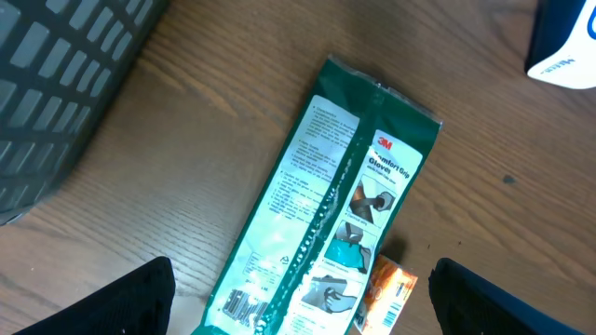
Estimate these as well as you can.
The forward offset of the green plastic glove packet near 289,291 from the gripper's fingertips along the gripper's pointing direction is 13.1 cm.
Lining my fingers up with the green plastic glove packet near 289,291 takes a sideways move of 1.0 cm to the left.
Measured from the fingertips, the barcode near 243,307 is 21.5 cm away.
Relative to where the jaws point in the wrist view, the green plastic glove packet near 289,291 is 15.5 cm down.
